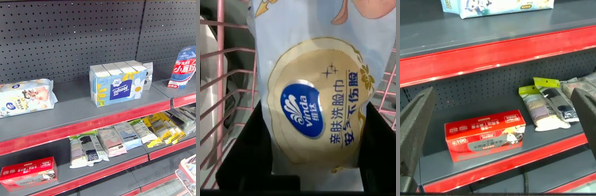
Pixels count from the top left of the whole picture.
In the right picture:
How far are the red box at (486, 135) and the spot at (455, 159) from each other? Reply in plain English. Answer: roughly 0.132 m
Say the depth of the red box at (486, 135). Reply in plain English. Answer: Looks like 0.502 m.
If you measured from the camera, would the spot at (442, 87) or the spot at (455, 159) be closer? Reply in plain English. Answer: Looks like the spot at (455, 159).
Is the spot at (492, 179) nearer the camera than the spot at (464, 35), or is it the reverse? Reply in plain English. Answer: Going with the spot at (464, 35).
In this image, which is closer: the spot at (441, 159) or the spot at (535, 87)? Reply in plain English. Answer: the spot at (441, 159)
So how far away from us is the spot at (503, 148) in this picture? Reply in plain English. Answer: Depth: 0.565 m.
